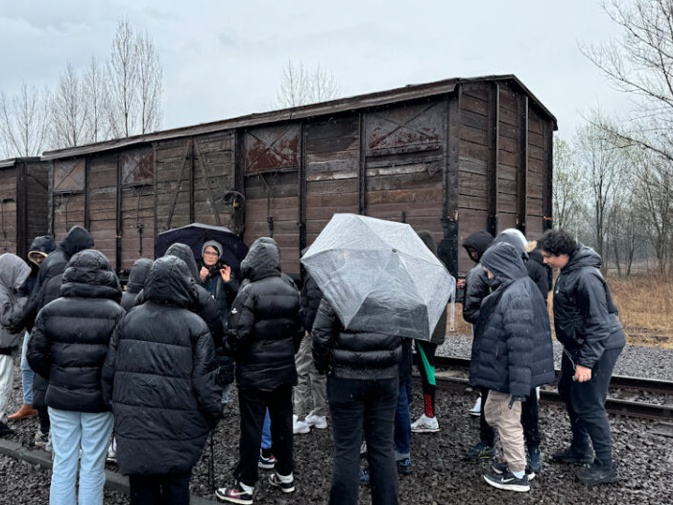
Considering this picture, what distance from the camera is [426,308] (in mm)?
3010

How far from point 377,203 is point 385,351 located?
192 inches

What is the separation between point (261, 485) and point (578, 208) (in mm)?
35942

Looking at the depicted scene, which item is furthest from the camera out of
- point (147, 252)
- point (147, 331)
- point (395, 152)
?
point (147, 252)

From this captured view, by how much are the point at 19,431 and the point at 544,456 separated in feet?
16.4

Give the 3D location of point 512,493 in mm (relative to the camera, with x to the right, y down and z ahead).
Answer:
(1281, 1776, 4014)

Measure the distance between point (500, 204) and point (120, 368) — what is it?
6.80 m

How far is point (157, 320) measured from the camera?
282cm

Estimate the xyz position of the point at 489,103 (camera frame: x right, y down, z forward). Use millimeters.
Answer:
(2241, -2214, 8053)

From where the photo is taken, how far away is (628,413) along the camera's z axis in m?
5.90

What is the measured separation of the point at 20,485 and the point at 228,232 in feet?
12.4

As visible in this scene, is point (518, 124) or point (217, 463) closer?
point (217, 463)

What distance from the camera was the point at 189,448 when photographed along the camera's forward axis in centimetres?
285

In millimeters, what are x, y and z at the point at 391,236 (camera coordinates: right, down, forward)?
(340, -101, 3386)

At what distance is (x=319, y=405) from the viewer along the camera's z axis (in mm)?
5345

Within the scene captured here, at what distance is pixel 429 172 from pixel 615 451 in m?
4.11

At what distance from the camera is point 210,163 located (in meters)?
9.54

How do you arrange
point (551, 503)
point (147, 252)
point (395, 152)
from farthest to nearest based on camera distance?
1. point (147, 252)
2. point (395, 152)
3. point (551, 503)

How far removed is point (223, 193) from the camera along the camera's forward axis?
934 centimetres

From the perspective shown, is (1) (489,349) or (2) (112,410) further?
(1) (489,349)

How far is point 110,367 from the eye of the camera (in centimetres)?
293

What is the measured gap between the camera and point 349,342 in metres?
3.25

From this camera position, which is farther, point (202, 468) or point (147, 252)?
point (147, 252)
